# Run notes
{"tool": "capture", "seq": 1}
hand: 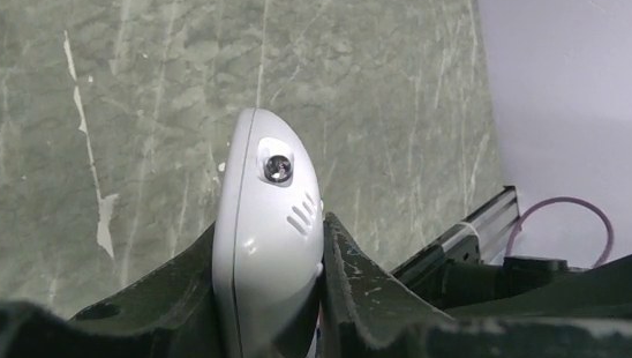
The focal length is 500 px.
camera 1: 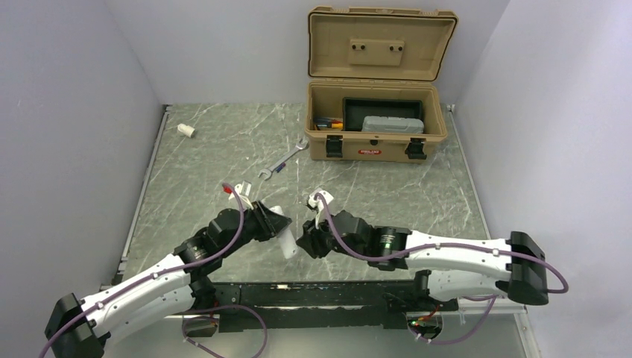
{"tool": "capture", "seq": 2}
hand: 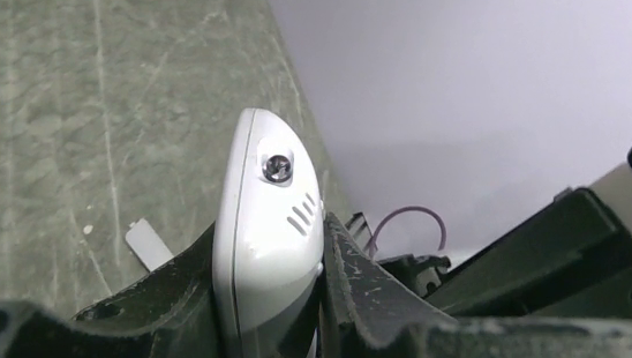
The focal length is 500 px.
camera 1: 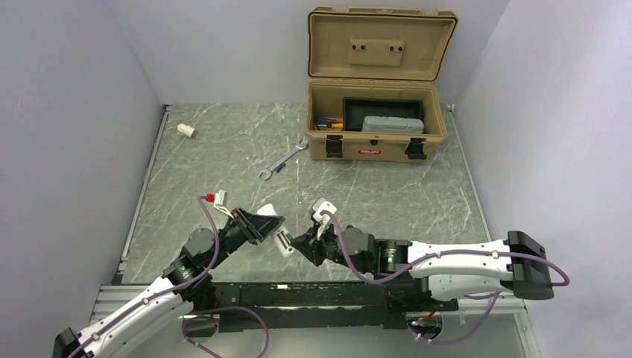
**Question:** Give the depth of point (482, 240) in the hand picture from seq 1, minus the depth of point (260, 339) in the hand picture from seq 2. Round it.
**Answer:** 0.54 meters

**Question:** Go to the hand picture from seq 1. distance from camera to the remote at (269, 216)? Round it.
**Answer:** 0.10 meters

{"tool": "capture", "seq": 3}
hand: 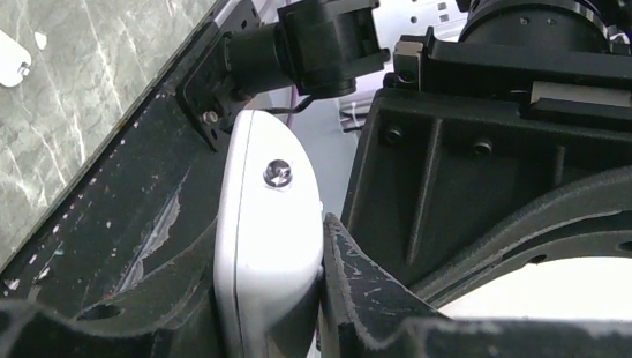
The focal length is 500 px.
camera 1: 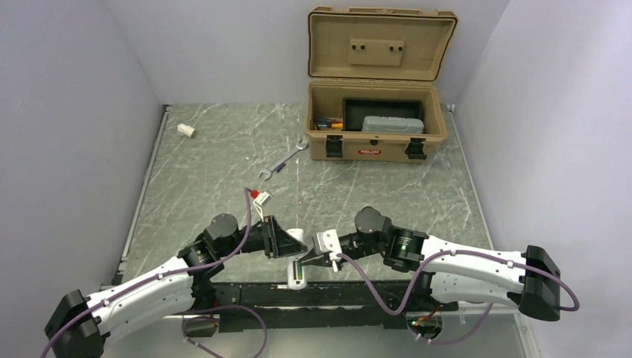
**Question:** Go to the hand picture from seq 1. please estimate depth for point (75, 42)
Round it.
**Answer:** 0.24 meters

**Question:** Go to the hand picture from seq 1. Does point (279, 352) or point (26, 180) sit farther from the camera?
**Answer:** Point (26, 180)

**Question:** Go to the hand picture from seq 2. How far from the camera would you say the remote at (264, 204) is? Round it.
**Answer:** 0.10 meters

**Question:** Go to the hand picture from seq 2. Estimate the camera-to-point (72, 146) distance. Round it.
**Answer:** 0.33 meters

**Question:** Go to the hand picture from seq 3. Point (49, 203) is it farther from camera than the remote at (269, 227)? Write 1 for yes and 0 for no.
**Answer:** 1

